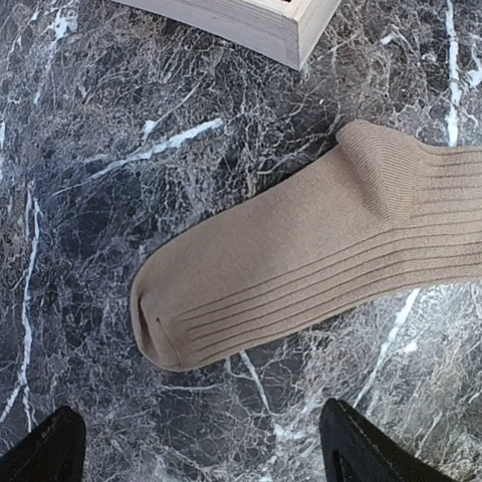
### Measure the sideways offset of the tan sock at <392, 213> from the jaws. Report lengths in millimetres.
Right 94 millimetres.

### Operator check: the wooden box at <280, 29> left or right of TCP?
Right.

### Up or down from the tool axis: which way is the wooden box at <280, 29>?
Up.

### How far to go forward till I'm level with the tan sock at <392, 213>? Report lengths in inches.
Approx. 3.2 inches.

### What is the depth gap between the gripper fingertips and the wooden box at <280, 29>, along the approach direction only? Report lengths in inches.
Approx. 3.4 inches.

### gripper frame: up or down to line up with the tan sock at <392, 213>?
Up.

